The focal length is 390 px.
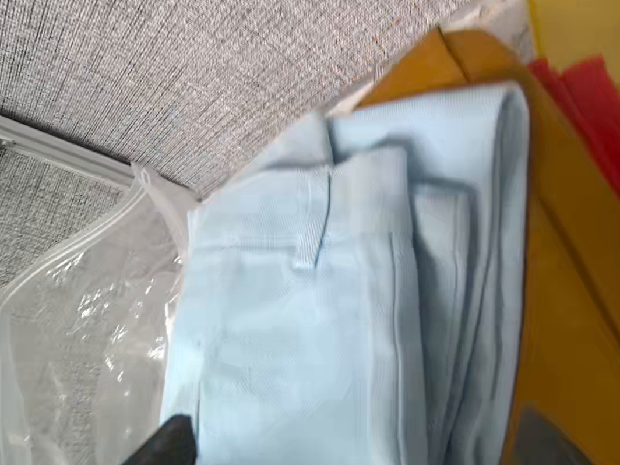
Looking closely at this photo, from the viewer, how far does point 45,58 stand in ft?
2.131

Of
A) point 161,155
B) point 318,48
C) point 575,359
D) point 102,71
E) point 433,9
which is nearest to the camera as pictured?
point 575,359

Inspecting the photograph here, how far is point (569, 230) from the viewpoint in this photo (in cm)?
13.5

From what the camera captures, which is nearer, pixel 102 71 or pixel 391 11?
pixel 391 11

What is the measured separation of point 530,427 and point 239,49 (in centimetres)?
56.0

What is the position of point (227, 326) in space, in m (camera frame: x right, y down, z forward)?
(-0.035, 0.038, 0.179)

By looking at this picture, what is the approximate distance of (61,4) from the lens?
0.549m

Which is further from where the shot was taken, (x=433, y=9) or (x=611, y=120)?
(x=433, y=9)

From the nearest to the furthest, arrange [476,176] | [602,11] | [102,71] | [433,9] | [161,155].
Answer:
[476,176], [602,11], [433,9], [102,71], [161,155]

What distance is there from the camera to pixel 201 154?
2.688 feet

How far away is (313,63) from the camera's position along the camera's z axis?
54.8cm

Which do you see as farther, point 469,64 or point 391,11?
point 391,11

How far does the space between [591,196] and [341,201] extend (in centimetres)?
9.8

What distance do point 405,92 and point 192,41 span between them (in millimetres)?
450

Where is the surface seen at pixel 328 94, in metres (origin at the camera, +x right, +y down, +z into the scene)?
(0.032, -0.200, 0.597)

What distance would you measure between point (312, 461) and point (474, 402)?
6.5 cm

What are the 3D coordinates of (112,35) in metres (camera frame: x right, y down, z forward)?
(-0.273, -0.260, 0.579)

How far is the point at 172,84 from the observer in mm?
643

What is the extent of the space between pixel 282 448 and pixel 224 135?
26.15 inches

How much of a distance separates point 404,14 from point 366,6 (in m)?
0.047

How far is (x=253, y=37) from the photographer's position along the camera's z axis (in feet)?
1.731

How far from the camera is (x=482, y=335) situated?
0.150 metres

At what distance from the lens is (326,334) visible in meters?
0.157
